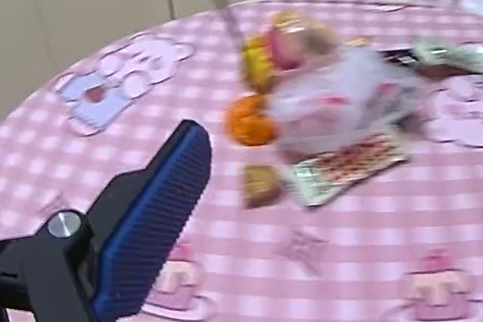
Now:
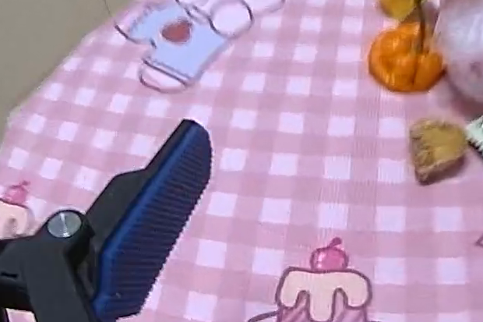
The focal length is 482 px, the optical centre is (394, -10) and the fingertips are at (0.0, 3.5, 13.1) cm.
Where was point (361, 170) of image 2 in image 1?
[207, 196]
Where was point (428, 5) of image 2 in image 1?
[267, 81]
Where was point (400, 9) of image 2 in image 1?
[255, 83]
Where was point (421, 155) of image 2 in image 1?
[245, 187]
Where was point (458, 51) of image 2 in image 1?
[280, 114]
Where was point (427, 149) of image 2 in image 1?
[248, 183]
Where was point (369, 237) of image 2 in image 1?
[206, 240]
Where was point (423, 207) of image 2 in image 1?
[245, 223]
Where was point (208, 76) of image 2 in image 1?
[113, 126]
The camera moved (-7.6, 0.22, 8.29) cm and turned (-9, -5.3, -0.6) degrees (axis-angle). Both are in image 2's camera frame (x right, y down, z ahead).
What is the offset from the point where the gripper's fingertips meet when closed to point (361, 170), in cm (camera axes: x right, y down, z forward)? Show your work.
Match in image 1: (207, 196)
Lens distortion: too large to triangulate
Estimated depth ≈ 20.5 cm
Right of the camera ≈ -1.5 cm
Down from the camera ≈ 8.1 cm
Offset = (right, down, depth) − fingertips = (-1.5, 8.1, 20.5) − (0.0, 3.5, 13.1) = (-1.5, 4.6, 7.4) cm
Would closing now pinch that exact spot? no
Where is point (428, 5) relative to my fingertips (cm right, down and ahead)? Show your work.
Match in image 1: (267, 81)
Lens distortion: small
Corrected for the turn = (267, 81) rotated by (9, 5.3, 0.6) degrees = (315, 2)
Shift in x = 315 − 428 = -113 px
Pixels from centre = 315 − 394 = -79 px
Depth = (focal length × move right − pixels from centre × move ahead) / shift = (482 × (-7.6) − (-79) × 8.29) / (-113) = (-3663.2 − (-654.91)) / (-113) = -3008.29 / (-113) = 26.6 cm
Right of the camera = (x − centre x) × depth / focal length = (428 − 394) × 26.6 / 482 = 1.9 cm
Down from the camera = (y − centre y) × depth / focal length = (5 − (-10)) × 26.6 / 482 = 0.8 cm
Offset = (right, down, depth) − fingertips = (1.9, 0.8, 26.6) − (0.0, 3.5, 13.1) = (1.9, -2.7, 13.5) cm
Would closing now pinch that exact spot? no
